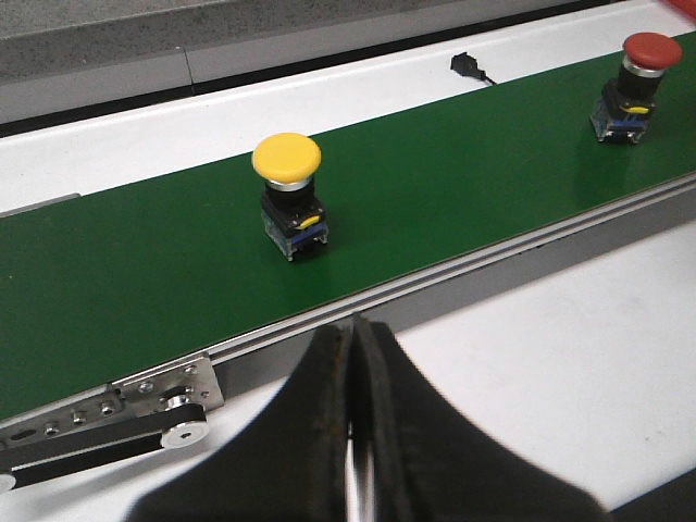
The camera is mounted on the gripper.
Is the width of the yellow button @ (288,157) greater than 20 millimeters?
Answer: Yes
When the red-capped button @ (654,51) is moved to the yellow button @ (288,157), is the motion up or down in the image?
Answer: down
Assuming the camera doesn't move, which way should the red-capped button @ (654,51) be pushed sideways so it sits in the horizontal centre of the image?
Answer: left
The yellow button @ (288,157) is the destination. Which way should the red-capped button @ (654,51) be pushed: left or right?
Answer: left
